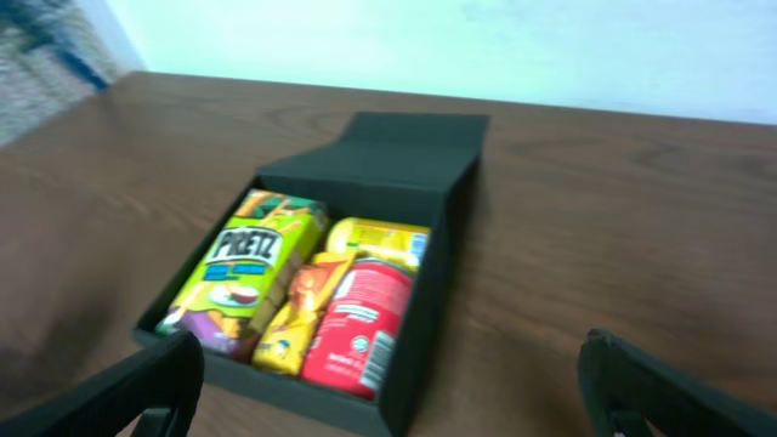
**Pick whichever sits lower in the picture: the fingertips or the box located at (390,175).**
The fingertips

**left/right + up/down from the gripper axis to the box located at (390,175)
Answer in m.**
Right 0.003 meters / down 0.047 meters

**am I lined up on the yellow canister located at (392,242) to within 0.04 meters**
No

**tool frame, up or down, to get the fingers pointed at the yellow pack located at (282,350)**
Down

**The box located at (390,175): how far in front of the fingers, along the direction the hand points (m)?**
0.282 meters

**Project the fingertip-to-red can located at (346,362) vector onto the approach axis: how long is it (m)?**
0.115 meters

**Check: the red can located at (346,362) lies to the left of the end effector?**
Yes

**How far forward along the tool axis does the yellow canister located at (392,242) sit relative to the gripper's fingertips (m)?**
0.216 meters

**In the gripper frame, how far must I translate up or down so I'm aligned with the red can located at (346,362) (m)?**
Down 0.114 meters

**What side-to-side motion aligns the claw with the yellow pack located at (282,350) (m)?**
Left 0.070 meters

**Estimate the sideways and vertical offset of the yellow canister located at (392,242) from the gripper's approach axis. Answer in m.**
Right 0.005 meters / down 0.083 meters

